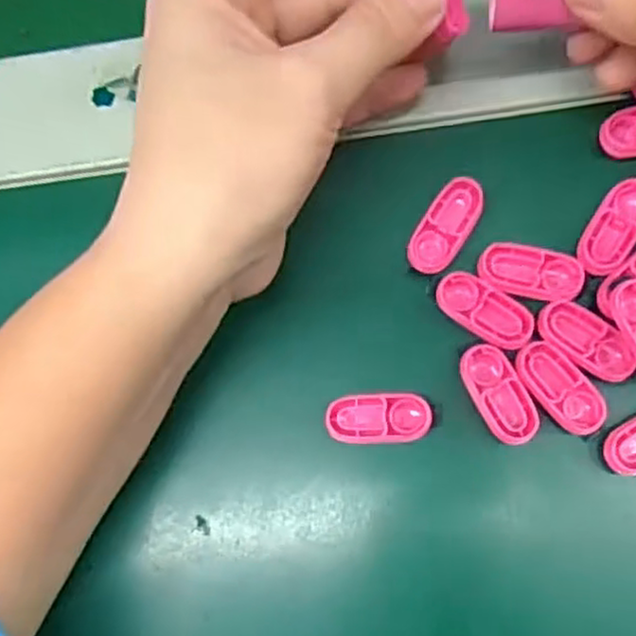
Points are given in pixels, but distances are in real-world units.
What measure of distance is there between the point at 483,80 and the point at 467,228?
0.064 meters

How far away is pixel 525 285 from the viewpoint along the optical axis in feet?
0.761

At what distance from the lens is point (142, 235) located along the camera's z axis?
185 mm

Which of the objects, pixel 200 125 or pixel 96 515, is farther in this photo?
pixel 96 515

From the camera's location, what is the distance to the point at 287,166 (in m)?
0.183

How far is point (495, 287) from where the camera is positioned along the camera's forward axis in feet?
0.765

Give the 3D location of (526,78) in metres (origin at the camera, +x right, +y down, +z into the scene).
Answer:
(0.077, -0.088, 0.265)

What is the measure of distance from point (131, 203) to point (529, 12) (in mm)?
126

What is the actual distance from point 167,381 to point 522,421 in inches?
4.43

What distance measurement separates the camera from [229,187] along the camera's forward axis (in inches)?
6.98

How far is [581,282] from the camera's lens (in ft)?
0.760

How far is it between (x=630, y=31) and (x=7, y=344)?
186mm

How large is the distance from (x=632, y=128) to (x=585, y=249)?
46mm

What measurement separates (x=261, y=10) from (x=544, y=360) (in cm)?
13.6

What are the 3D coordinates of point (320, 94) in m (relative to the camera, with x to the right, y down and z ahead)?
(0.001, -0.056, 0.184)

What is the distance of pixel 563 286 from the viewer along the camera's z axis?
0.760ft

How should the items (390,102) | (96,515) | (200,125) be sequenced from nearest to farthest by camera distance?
(200,125) < (96,515) < (390,102)

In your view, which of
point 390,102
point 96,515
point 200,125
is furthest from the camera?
point 390,102

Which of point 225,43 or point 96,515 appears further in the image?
point 96,515

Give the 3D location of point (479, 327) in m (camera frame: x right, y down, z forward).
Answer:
(0.054, 0.004, 0.232)

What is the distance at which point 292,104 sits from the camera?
181mm

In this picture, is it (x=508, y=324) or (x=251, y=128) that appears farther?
(x=508, y=324)

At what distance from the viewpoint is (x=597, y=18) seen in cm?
19.6
